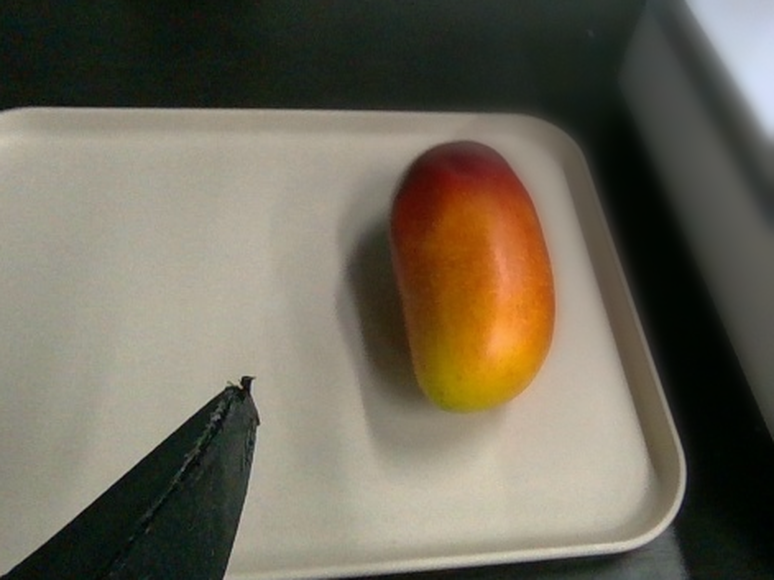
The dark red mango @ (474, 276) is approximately 5.6 cm in width.
